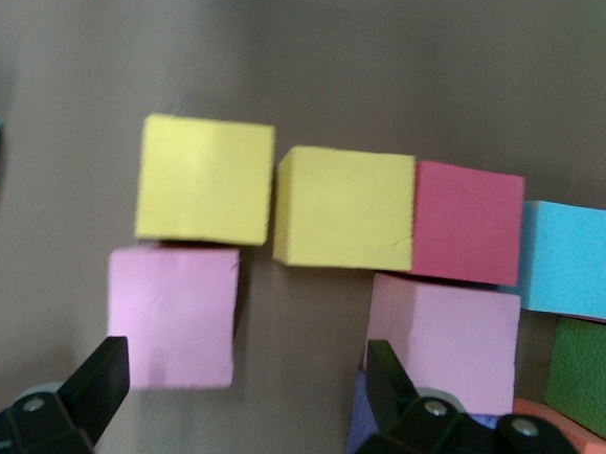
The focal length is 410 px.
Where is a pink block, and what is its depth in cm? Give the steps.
Position in the image: (172, 296)
Edges: (171, 387), (173, 249)
Apparent size = sqrt((173 - 171)^2 + (387 - 249)^2) = 138 px
True size ≈ 6.3 cm
Distance from the camera = focal length * true size / apparent size = 410 * 6.3 / 138 = 18.7 cm
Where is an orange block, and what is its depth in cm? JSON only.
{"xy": [579, 437], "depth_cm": 21.9}
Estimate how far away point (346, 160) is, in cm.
20.6
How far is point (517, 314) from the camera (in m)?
0.211
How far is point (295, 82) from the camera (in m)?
0.268
